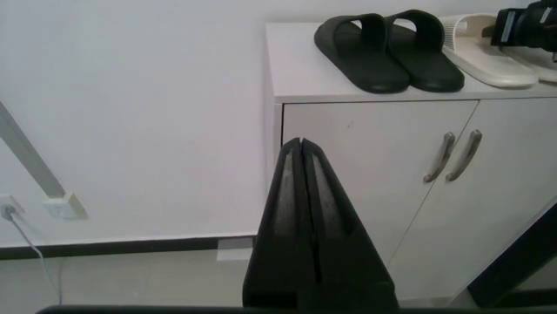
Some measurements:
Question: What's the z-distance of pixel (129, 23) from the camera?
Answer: 49.5 cm, roughly.

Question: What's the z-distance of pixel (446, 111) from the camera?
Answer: 34.2 cm, roughly.

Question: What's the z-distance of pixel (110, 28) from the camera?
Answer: 49.7 cm, roughly.

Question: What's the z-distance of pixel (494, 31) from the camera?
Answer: 37.8 cm, roughly.

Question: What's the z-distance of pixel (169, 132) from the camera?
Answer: 63.9 cm, roughly.

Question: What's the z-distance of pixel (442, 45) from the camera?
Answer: 38.0 cm, roughly.

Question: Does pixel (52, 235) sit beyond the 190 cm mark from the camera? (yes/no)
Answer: No.

